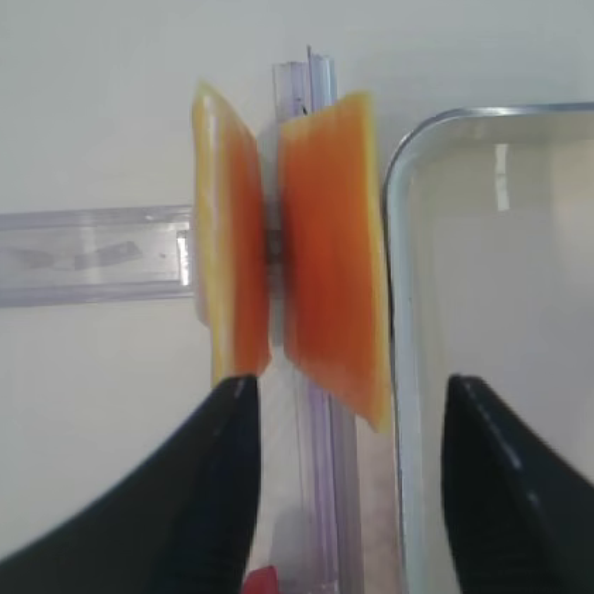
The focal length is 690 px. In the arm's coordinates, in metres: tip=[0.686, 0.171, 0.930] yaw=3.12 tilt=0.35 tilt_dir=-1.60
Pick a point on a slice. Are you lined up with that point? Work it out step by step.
Slice: at (335, 267)
Spot straight below the gripper: (348, 343)
Offset right in the picture: about -0.003 m
Offset up in the picture: about 0.020 m
Picture right, in the arm's axes = (cos(yaw), sin(yaw)) = (cos(3.12), sin(3.12)) = (-1.000, 0.022)
Picture up, in the arm's axes = (-sin(yaw), cos(yaw)) = (-0.022, -1.000)
Move = offset right * picture right + offset up * picture up = -0.003 * (-1.000, 0.022) + 0.020 * (-0.022, -1.000) = (0.003, -0.020) m
Goal = tip + move = (0.686, 0.171) + (0.003, -0.020) = (0.689, 0.151) m
Length of the move = sqrt(0.003^2 + (-0.020)^2) = 0.02022 m
Lined up (within 0.02 m)? 0.02022 >= 0.02, so no
